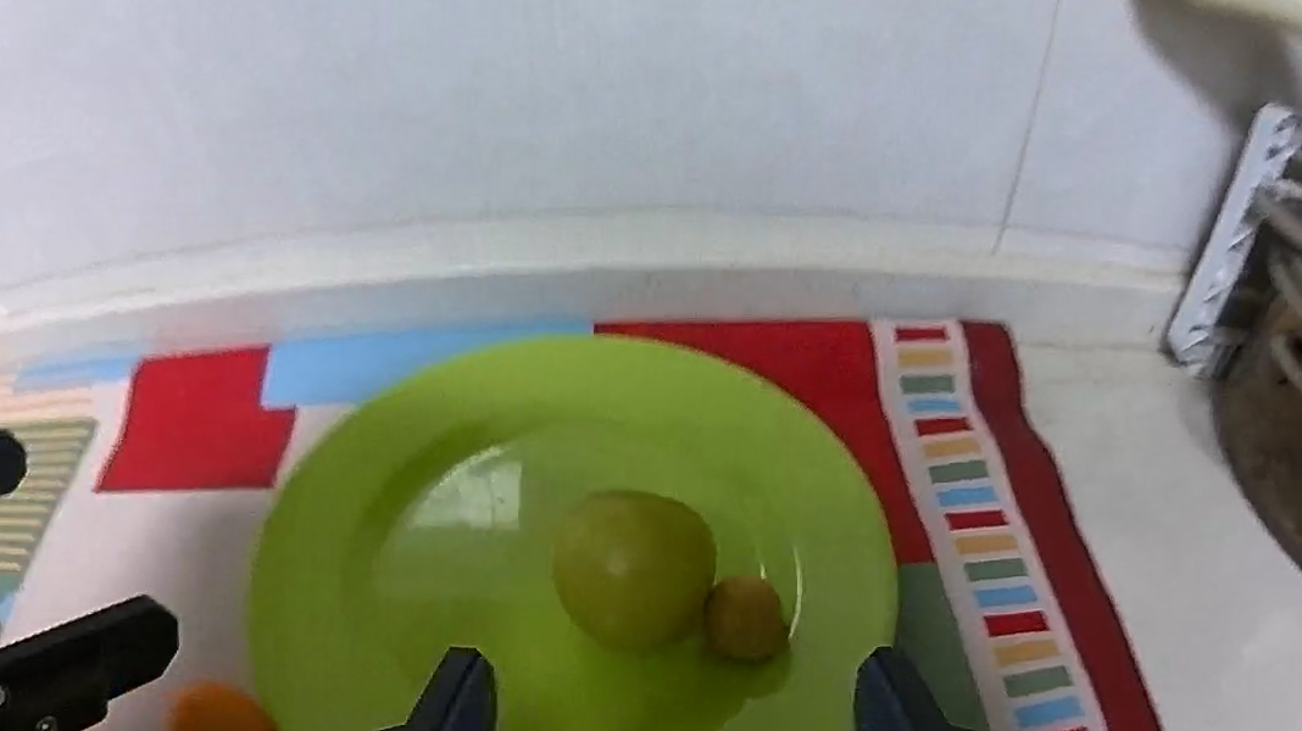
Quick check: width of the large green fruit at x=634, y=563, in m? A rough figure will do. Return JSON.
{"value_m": 0.05}
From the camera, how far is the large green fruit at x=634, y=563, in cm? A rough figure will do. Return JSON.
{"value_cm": 22}
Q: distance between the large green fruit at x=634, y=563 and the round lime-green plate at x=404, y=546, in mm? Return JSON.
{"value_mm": 97}
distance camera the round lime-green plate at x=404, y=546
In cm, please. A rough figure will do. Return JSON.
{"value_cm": 26}
